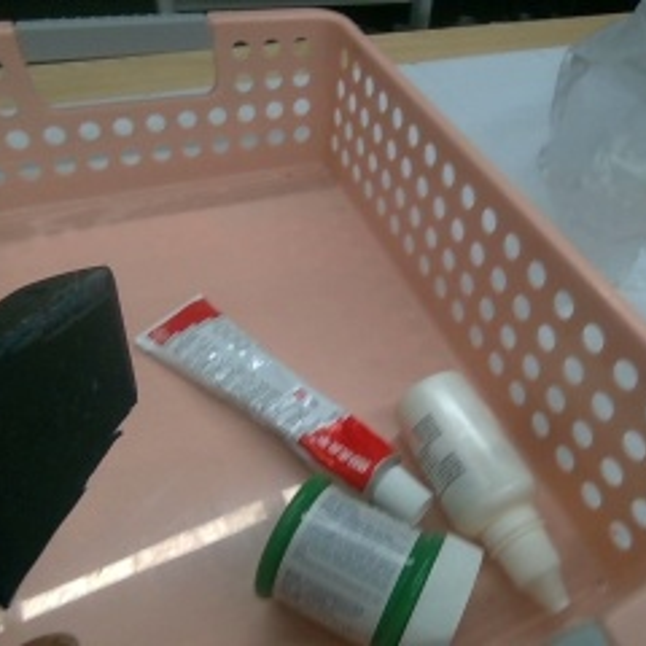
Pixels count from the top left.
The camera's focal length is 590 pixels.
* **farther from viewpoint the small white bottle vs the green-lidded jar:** the small white bottle
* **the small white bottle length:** 8.4 cm
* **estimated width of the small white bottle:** 3.0 cm
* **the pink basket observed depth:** 20.3 cm
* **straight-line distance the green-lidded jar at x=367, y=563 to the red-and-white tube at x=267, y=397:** 8.0 cm
